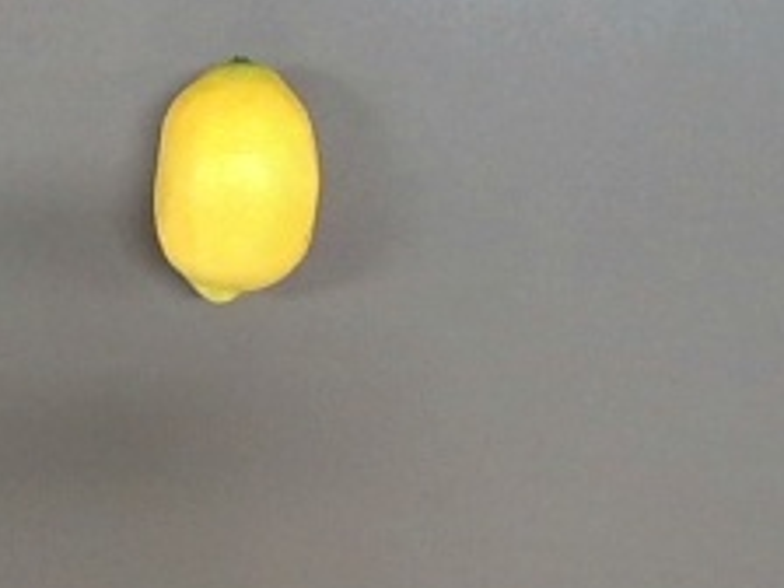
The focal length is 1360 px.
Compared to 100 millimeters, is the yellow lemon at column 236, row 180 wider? No
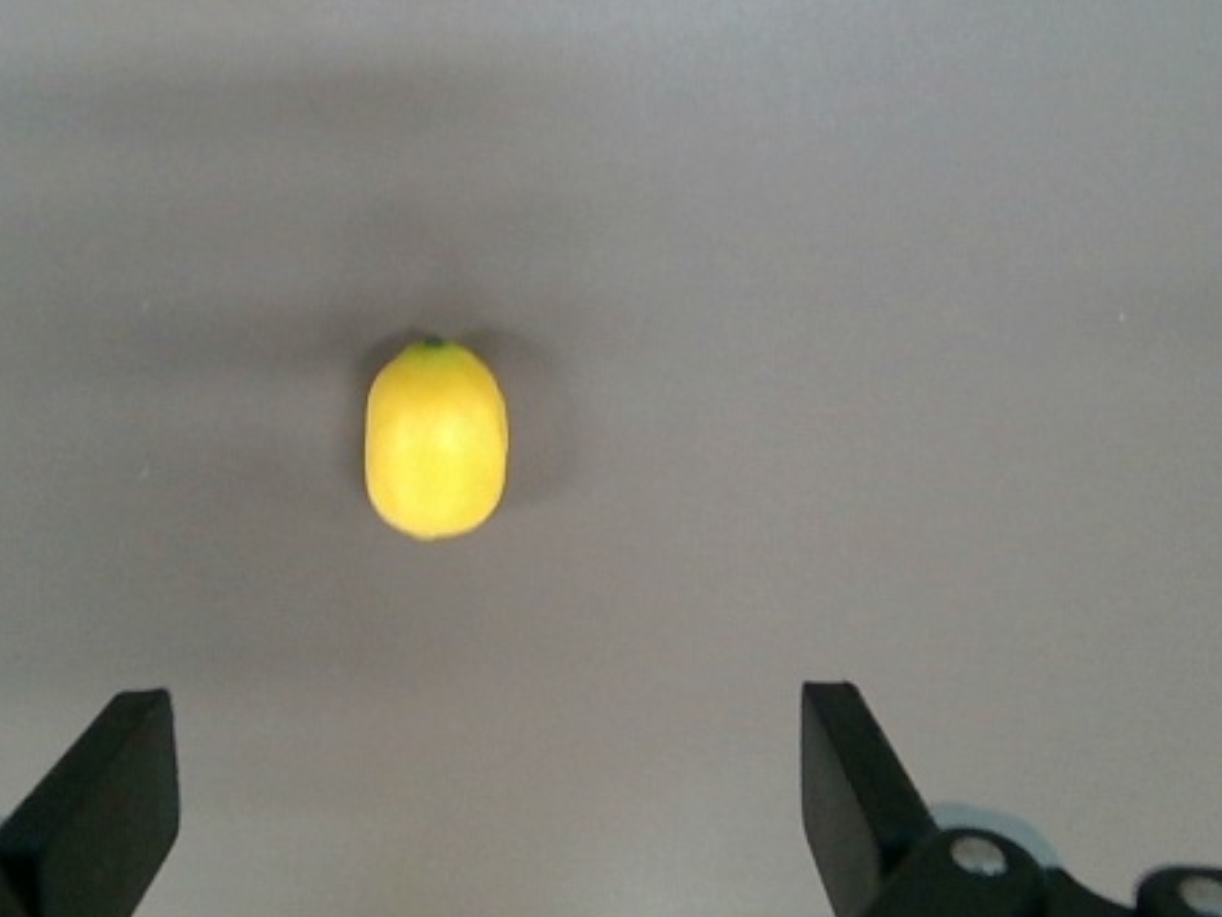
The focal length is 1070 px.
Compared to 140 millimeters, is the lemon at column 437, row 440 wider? No
